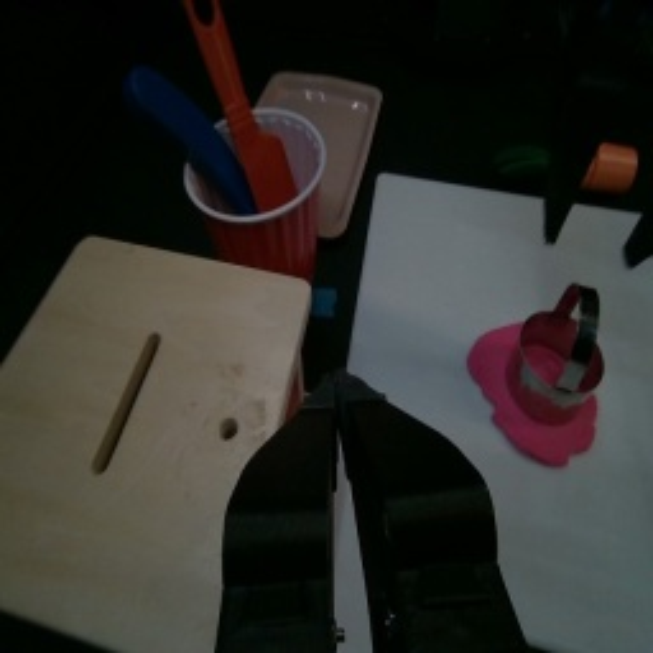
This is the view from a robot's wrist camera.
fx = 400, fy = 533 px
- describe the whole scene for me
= A black gripper points into a dimly lit workspace, with a light wooden box on the left and a white board on the right. A round metal cutter with a handle sits on flattened pink dough on the board. Behind the box, a red cup with a white rim holds an orange tool and a blue tool, with a pale tray behind it.
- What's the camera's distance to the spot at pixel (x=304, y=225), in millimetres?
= 257
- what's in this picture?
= A dark tabletop seen past a black gripper, with a slotted wooden box, a cup of tools, a pale tray, and a metal cutter on pink dough on a white board.
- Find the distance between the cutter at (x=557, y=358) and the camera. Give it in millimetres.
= 252
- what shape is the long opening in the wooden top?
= a narrow slot with rounded ends
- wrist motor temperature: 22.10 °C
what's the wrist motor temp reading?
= 22.10 °C
